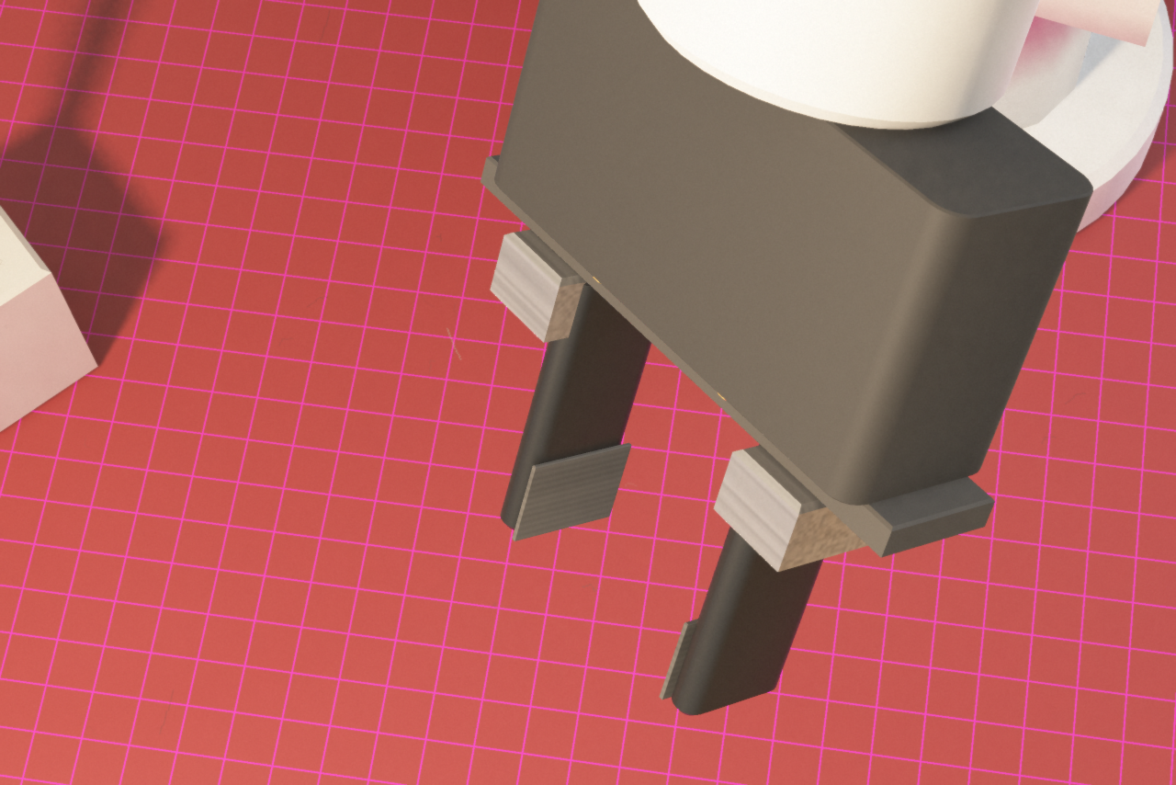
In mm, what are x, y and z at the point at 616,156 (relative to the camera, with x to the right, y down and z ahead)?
(4, -38, 401)

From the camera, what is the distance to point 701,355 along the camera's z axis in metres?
0.39

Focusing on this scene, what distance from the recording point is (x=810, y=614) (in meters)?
0.79

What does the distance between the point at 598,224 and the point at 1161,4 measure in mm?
481

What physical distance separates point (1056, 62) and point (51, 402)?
34.3 centimetres

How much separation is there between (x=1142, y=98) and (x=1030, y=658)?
0.19 meters

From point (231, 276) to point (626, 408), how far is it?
415 millimetres

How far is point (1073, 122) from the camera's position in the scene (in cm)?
81.7

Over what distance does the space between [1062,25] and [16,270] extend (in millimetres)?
327

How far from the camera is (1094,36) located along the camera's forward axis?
2.724 feet

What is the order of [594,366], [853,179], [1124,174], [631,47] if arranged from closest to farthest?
[853,179] < [631,47] < [594,366] < [1124,174]

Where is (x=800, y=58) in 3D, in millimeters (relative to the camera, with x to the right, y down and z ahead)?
(30, -47, 353)

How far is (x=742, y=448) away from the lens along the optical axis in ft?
2.66

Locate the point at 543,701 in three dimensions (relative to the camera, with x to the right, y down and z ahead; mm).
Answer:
(-14, 96, 779)

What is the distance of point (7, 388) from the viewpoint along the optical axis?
801 millimetres

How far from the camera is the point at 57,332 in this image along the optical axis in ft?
2.61

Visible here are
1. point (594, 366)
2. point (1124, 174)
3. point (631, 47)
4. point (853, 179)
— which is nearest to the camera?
point (853, 179)

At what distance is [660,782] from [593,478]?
330 mm

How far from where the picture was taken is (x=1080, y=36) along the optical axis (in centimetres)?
78.5

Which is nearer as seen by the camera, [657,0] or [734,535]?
[657,0]

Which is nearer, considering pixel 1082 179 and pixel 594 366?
pixel 1082 179

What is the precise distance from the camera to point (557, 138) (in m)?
0.41
